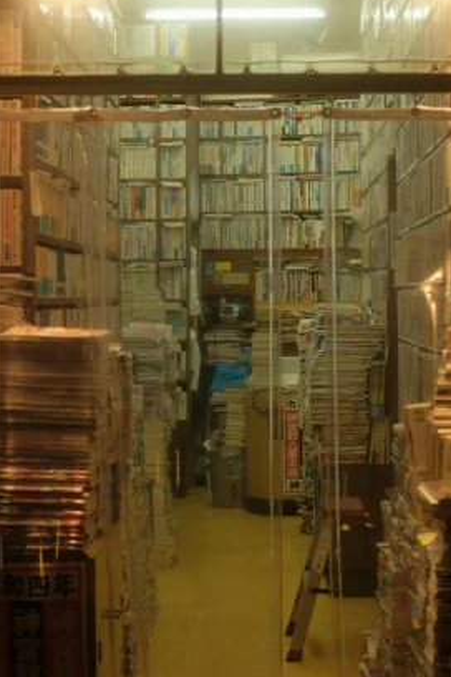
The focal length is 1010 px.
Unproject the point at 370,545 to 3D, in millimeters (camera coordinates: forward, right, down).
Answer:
(5818, 843, 1200)

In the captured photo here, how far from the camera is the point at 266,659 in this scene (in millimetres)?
4893

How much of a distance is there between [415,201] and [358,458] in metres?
1.66

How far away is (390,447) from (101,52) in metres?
2.83

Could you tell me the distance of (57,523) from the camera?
3206 mm

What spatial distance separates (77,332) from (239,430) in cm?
504

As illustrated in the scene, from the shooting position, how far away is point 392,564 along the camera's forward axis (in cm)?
388

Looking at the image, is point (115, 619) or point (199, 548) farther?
point (199, 548)

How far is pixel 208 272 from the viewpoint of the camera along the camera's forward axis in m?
9.84

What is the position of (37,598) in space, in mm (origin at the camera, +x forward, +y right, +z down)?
(3171, -582, 805)

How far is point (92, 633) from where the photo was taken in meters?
3.18

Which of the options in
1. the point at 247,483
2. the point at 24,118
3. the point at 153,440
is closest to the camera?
the point at 24,118

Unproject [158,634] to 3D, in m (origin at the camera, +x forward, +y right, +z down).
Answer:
(5.26, -0.35, 1.53)

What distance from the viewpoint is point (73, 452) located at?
326 centimetres

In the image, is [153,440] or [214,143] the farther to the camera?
[214,143]

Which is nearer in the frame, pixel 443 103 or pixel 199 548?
pixel 443 103

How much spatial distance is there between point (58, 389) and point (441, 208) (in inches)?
82.6

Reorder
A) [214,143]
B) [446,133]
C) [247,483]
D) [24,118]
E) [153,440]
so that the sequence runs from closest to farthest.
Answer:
[24,118]
[446,133]
[153,440]
[247,483]
[214,143]

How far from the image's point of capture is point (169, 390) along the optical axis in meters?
7.00

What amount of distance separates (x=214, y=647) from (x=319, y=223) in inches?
198

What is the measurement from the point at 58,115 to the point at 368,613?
11.3 ft

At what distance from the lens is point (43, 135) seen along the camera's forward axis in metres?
4.53

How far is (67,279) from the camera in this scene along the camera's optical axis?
16.4ft
